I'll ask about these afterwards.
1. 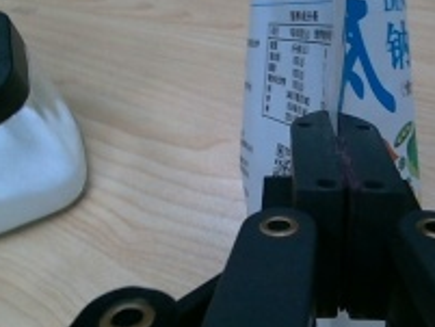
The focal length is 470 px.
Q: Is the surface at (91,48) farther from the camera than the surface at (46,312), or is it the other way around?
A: the surface at (91,48)
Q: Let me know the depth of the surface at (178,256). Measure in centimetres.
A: 22.5 cm
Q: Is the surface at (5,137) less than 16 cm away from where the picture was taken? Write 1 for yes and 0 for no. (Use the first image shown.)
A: 0
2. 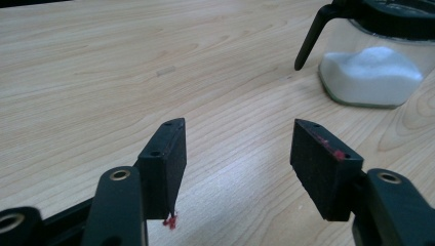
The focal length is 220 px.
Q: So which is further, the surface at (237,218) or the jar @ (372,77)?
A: the jar @ (372,77)
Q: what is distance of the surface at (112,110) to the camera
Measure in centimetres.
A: 18.8 cm
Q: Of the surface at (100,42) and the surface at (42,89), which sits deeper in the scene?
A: the surface at (100,42)
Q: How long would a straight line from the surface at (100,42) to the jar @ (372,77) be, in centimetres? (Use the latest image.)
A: 29.3 cm
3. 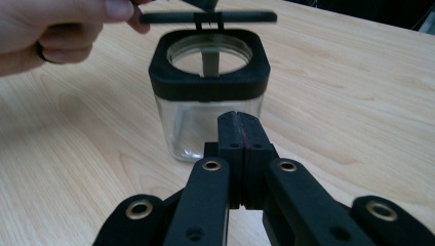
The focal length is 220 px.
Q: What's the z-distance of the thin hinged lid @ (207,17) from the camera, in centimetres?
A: 15.7 cm
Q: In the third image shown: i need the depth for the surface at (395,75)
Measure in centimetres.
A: 27.1 cm
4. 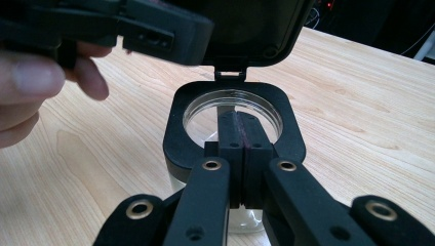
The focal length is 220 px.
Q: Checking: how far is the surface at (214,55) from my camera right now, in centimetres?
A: 14.2 cm
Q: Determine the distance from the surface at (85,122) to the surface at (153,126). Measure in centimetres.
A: 7.5 cm
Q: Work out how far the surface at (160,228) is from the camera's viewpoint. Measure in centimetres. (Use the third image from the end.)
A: 12.3 cm
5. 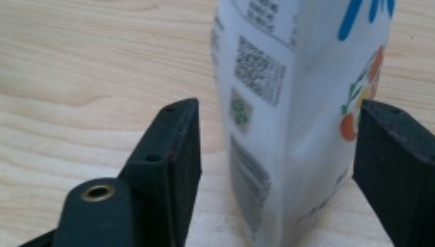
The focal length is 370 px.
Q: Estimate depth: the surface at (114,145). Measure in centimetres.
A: 19.2 cm
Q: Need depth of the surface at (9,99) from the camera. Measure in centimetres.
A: 21.8 cm
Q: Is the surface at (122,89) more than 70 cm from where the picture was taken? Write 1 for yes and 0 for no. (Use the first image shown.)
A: 0
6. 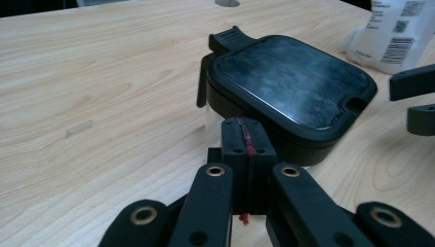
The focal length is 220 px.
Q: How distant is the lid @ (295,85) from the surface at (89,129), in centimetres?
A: 17.3 cm
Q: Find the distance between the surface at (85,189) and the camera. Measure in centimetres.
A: 15.5 cm
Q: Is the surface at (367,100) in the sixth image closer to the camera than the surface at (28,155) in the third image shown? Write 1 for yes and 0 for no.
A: 1
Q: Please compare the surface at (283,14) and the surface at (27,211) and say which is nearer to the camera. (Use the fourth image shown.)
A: the surface at (283,14)
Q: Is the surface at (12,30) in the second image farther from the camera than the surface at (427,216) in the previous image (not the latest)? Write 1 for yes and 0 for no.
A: 1
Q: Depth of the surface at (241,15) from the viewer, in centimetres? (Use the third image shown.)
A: 15.8 cm
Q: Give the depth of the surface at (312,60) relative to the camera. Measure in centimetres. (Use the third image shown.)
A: 29.8 cm
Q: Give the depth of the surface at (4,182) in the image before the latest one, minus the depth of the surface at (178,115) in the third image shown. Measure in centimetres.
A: 3.9 cm
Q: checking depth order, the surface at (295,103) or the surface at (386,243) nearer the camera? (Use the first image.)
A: the surface at (386,243)
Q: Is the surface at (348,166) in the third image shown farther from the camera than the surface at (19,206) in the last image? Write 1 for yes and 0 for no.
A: 1
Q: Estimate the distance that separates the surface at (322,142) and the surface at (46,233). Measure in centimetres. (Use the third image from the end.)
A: 24.6 cm
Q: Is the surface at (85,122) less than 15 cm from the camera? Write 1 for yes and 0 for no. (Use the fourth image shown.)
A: 0
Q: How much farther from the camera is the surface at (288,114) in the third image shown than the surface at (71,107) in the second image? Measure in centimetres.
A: 3.5 cm
